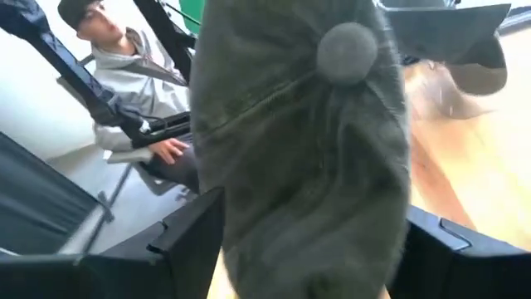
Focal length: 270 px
Q: In the wrist view, how should the gripper be shifted to sit in line with the button at (347, 51)? (in metres) Round it. Number only. Use signs: + is right and down.
A: [+0.01, -0.06]
